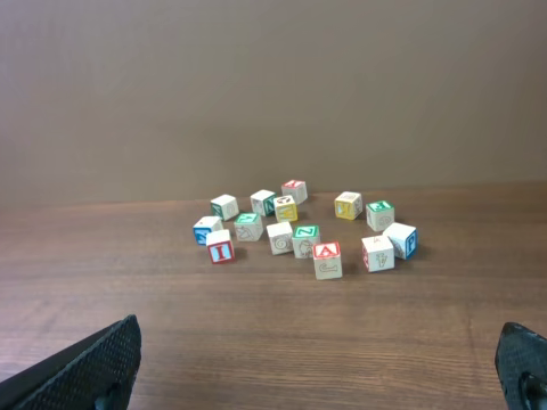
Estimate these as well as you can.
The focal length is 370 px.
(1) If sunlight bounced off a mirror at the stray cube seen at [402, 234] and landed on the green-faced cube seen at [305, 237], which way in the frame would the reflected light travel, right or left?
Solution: left
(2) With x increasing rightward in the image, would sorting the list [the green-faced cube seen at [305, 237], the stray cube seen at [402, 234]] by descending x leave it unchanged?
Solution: no
